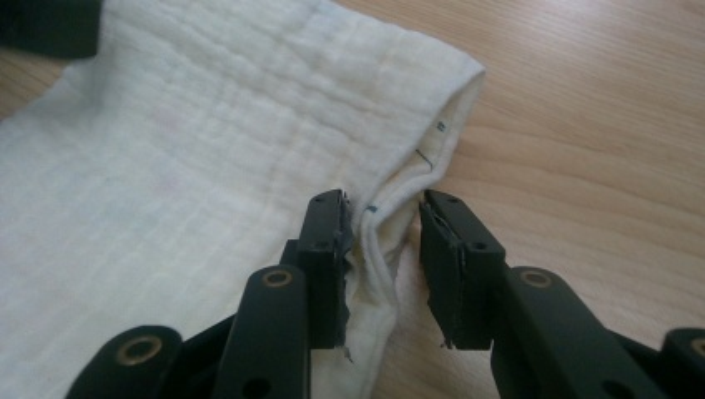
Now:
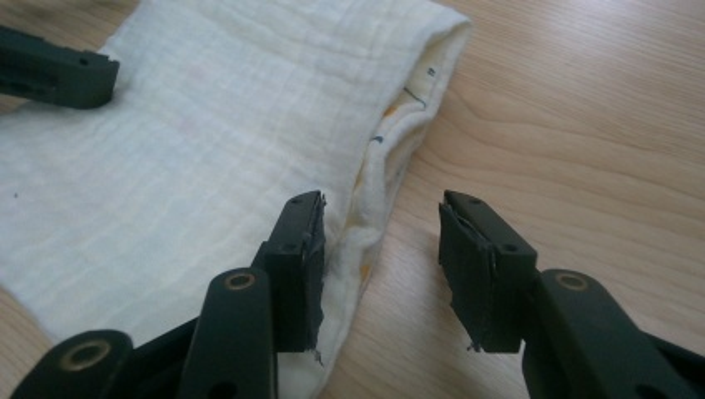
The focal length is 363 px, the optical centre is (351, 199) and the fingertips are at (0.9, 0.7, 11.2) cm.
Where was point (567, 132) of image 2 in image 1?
[523, 134]
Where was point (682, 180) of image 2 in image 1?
[633, 181]
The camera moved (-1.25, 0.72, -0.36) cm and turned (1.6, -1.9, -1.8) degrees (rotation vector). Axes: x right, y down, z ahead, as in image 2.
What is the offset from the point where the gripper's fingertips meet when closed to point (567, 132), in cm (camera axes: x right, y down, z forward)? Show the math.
Match in image 1: (523, 134)
Lens distortion: small
Without the rotation = (523, 134) rotated by (-1.6, 1.9, 1.8) degrees = (539, 149)
Parallax in x = 539 − 567 = -28 px
Pixels from centre = 539 − 351 = 188 px
Depth = (focal length × move right − pixels from centre × move ahead) / parallax = (363 × (-1.25) − 188 × (-0.36)) / (-28) = (-453.75 − (-67.68)) / (-28) = -386.07 / (-28) = 13.8 cm
Right of the camera = (x − centre x) × depth / focal length = (567 − 351) × 13.8 / 363 = 8.2 cm
Down from the camera = (y − centre y) × depth / focal length = (132 − 199) × 13.8 / 363 = -2.5 cm
From the fingertips = (right, down, depth) − fingertips = (8.2, -2.5, 13.8) − (0.9, 0.7, 11.2) = (7.3, -3.2, 2.6) cm
Between the fingers? no
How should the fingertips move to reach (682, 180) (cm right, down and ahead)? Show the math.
Match in image 1: (633, 181)
Lens distortion: small
Without the rotation = (633, 181) rotated by (-1.6, 1.9, 1.8) degrees = (653, 200)
Parallax in x = 653 − 682 = -29 px
Pixels from centre = 653 − 351 = 302 px
Depth = (focal length × move right − pixels from centre × move ahead) / parallax = (363 × (-1.25) − 302 × (-0.36)) / (-29) = (-453.75 − (-108.72)) / (-29) = -345.03 / (-29) = 11.9 cm
Right of the camera ≈ 11.0 cm
Down from the camera ≈ -0.6 cm
From the fingertips = (right, down, depth) − fingertips = (11.0, -0.6, 11.9) − (0.9, 0.7, 11.2) = (10.1, -1.3, 0.7) cm
Between the fingers? no
